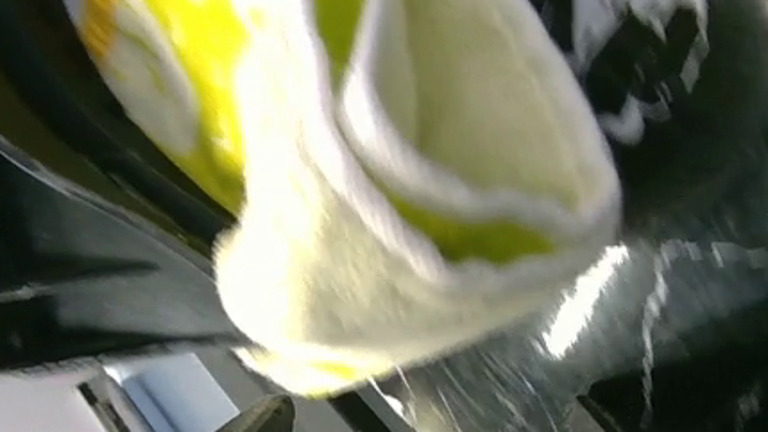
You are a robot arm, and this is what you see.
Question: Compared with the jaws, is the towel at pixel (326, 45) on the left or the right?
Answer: left

